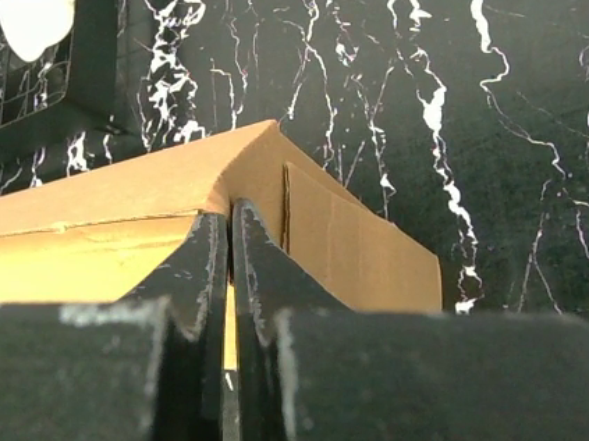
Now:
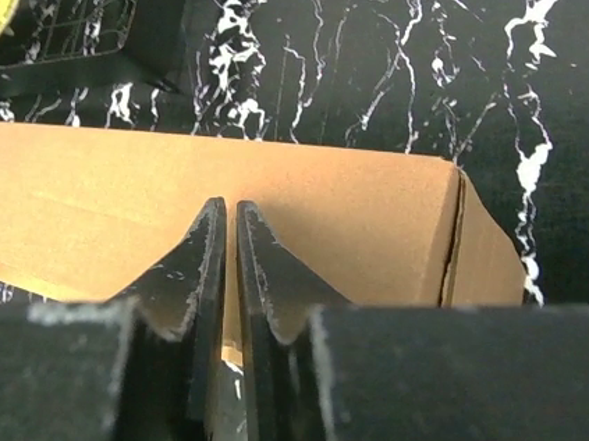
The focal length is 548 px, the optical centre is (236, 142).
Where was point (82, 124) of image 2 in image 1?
[44, 183]
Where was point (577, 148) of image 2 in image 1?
[465, 84]
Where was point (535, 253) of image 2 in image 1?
[453, 180]
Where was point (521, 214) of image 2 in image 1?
[435, 151]
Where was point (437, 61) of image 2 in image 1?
[340, 46]
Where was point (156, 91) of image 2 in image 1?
[107, 136]
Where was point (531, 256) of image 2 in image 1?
[451, 183]
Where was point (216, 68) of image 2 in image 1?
[156, 103]
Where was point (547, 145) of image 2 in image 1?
[442, 88]
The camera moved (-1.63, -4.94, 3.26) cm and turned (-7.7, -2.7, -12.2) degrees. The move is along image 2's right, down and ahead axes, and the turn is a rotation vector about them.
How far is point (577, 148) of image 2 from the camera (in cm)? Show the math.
In image 1: (465, 84)
Lens distortion: small
Without the rotation = (465, 84) rotated by (7.7, 2.7, 12.2) degrees = (516, 62)
Parallax in y = 62 - 148 = -86 px
Pixels from centre = 62 - 142 = -80 px
Depth = (focal length * move down - pixels from centre * move ahead) / parallax = (548 * (-4.94) - (-80) * 3.26) / (-86) = (-2707.12 - (-260.8)) / (-86) = -2446.32 / (-86) = 28.4 cm
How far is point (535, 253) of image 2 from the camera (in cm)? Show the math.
In image 1: (453, 180)
Lens distortion: small
Without the rotation = (453, 180) rotated by (7.7, 2.7, 12.2) degrees = (477, 155)
Parallax in y = 155 - 253 = -98 px
Pixels from centre = 155 - 142 = 13 px
Depth = (focal length * move down - pixels from centre * move ahead) / parallax = (548 * (-4.94) - 13 * 3.26) / (-98) = (-2707.12 - 42.38) / (-98) = -2749.5 / (-98) = 28.1 cm
